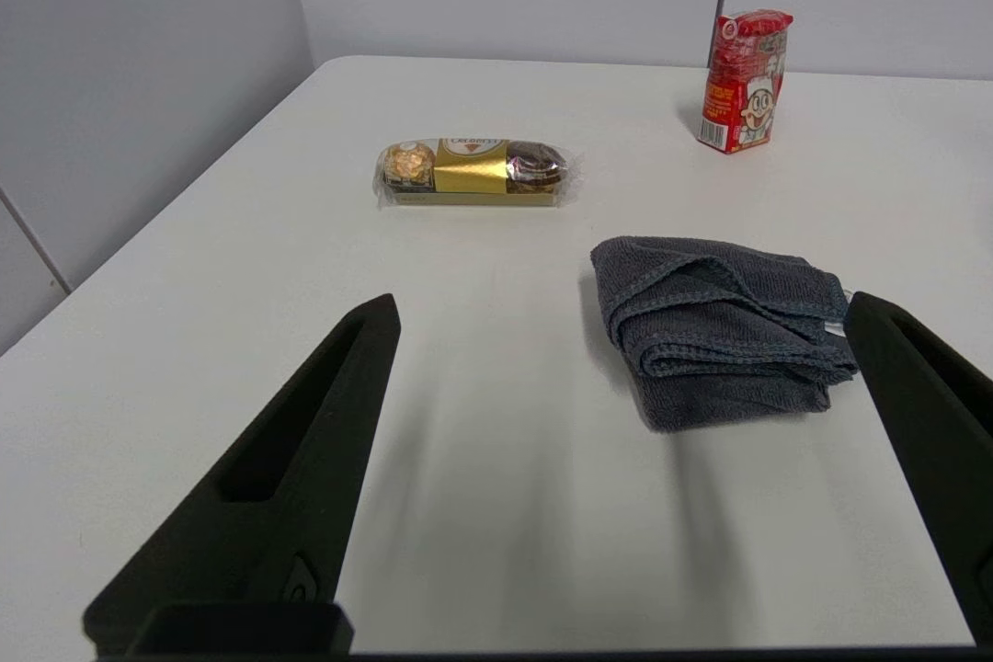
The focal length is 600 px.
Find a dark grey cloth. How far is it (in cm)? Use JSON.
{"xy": [717, 309], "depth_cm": 23.5}
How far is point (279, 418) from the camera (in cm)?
8.6
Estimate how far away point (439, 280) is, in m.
0.313
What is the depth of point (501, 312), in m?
0.294
